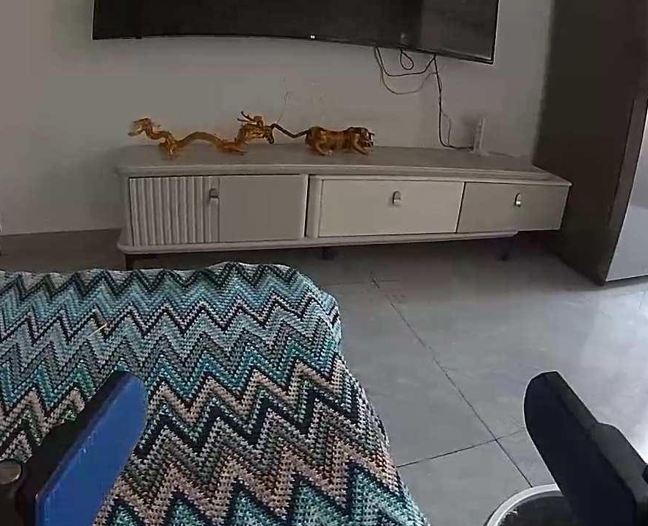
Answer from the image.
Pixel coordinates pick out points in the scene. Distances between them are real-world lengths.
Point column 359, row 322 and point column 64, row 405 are 109 centimetres apart.
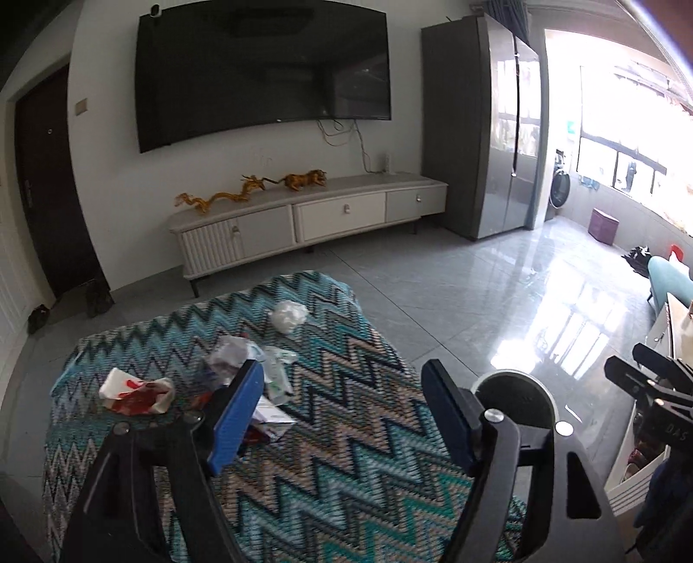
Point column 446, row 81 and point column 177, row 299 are 227 centimetres apart.
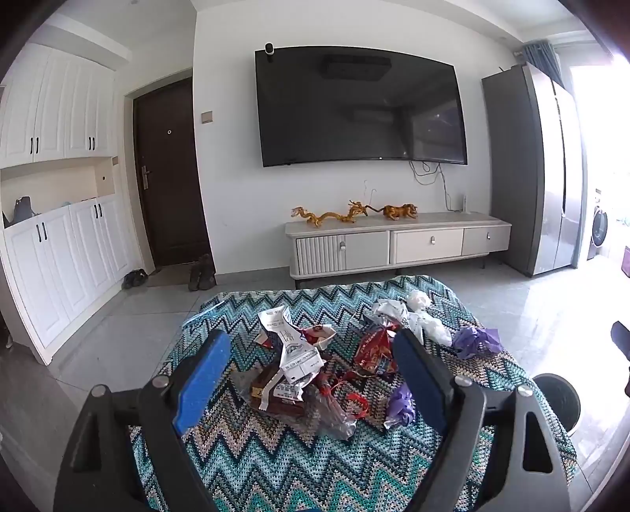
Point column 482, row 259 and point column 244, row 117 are 222 centimetres apart.
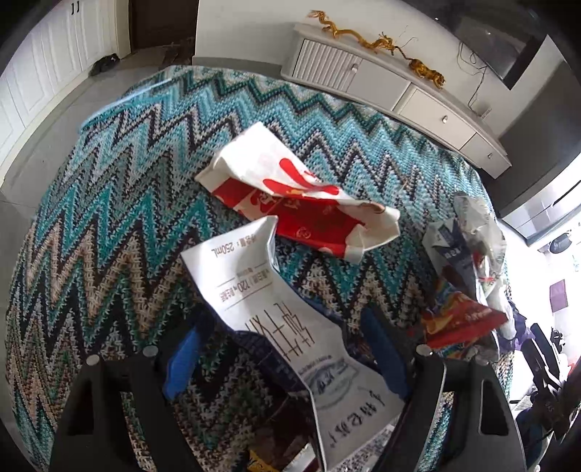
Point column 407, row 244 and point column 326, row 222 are 9 centimetres apart.
